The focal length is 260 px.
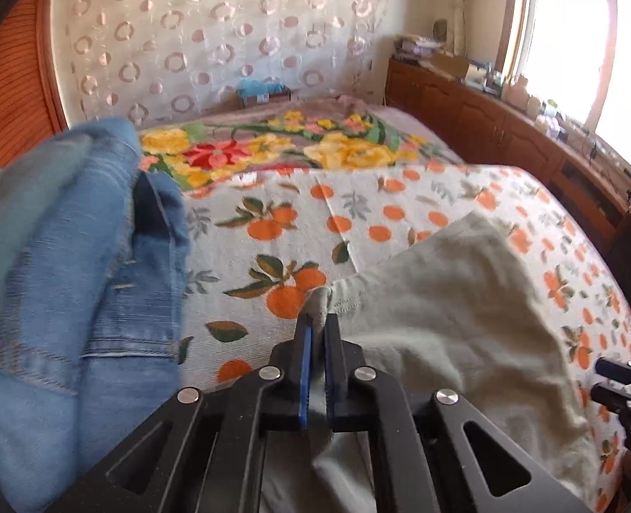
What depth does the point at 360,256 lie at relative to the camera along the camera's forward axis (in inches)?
7.51

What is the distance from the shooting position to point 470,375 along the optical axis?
11.3 cm

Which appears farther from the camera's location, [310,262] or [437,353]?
[310,262]

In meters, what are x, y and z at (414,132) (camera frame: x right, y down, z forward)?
(0.434, -0.548, 1.021)

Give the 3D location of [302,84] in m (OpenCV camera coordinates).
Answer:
(-0.092, -1.218, 1.587)

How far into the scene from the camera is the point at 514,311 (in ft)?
0.41

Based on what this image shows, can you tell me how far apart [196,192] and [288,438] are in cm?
22.0

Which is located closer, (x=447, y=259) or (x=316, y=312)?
(x=316, y=312)

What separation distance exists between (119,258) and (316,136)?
893 millimetres

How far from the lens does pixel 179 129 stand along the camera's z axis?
2.857 ft

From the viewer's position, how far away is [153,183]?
0.513 feet

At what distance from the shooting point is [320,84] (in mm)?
1617

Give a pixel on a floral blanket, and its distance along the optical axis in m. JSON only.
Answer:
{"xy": [282, 151], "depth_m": 0.804}

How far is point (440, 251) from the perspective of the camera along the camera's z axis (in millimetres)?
157

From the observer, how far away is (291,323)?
0.15 m

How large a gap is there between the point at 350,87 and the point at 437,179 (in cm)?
185.7

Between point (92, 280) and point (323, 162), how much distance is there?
2.504 ft

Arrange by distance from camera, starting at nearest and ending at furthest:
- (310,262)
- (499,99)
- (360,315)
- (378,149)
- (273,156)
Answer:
1. (360,315)
2. (310,262)
3. (273,156)
4. (378,149)
5. (499,99)
